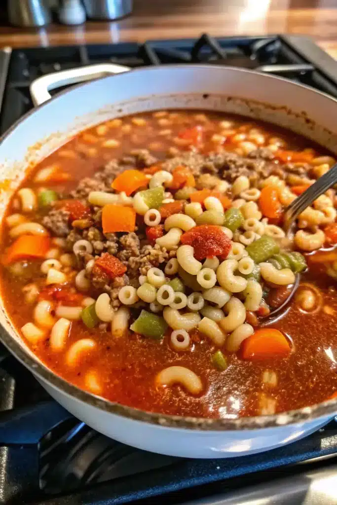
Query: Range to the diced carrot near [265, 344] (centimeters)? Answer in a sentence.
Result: Seen from the camera, the diced carrot near [265, 344] lies at a depth of 36.7 cm.
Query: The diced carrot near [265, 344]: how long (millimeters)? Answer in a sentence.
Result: The maximum extent of the diced carrot near [265, 344] is roughly 27 mm.
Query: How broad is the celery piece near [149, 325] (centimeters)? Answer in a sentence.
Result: The celery piece near [149, 325] is roughly 1.4 cm across.
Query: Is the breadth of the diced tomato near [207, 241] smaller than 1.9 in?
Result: Yes.
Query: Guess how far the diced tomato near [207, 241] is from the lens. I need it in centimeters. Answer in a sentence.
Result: The diced tomato near [207, 241] sits 38.8 cm from the camera.
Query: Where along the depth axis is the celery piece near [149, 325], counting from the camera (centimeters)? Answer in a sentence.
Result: The celery piece near [149, 325] has a depth from the camera of 37.2 cm.
